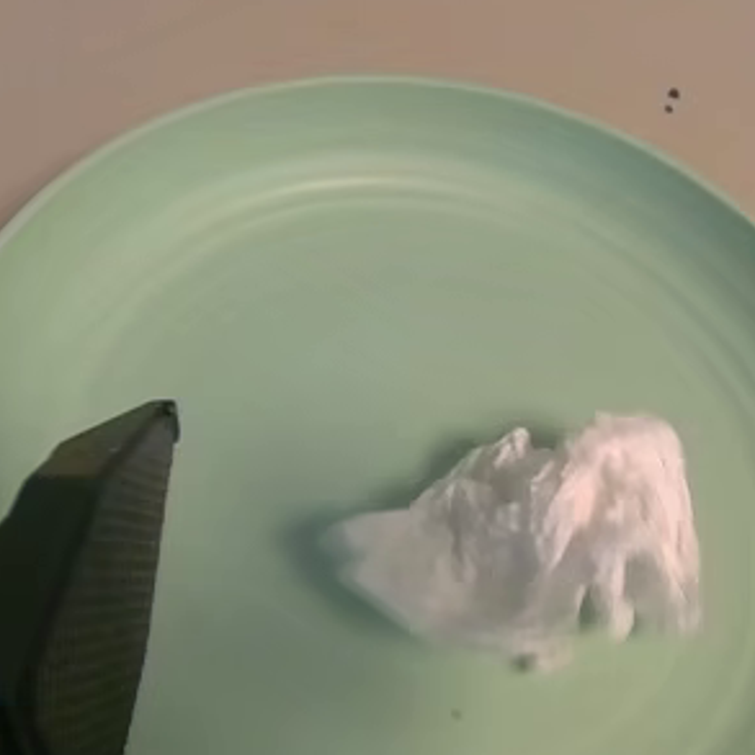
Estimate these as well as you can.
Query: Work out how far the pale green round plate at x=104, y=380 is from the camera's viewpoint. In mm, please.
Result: The pale green round plate at x=104, y=380 sits about 204 mm away.
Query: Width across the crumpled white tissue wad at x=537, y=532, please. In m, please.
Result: 0.046 m
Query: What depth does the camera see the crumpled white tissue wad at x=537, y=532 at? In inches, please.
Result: Looks like 7.6 in.
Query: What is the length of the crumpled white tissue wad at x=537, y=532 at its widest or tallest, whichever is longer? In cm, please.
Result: Somewhere around 7.1 cm.
